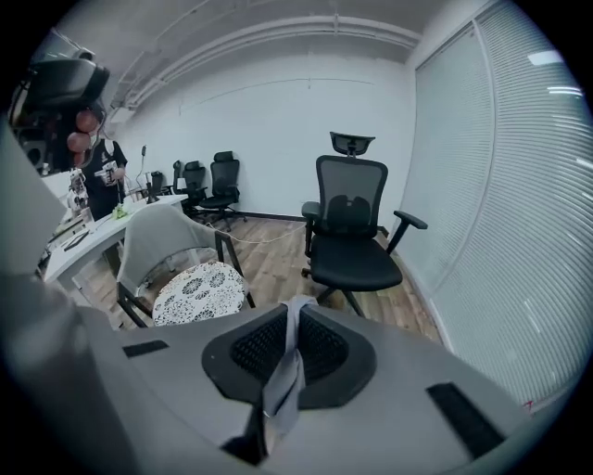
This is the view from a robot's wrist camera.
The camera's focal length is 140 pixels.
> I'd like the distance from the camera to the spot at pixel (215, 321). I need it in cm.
Maybe 6.1 centimetres.
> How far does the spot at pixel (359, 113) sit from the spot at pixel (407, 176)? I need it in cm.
That's roughly 105.1 centimetres.
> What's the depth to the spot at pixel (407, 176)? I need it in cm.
Close to 151.3 centimetres.
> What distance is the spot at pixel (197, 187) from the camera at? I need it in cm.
204.2 centimetres.
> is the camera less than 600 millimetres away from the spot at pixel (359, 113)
no
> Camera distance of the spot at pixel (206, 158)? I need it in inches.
It's about 82.2 inches away.
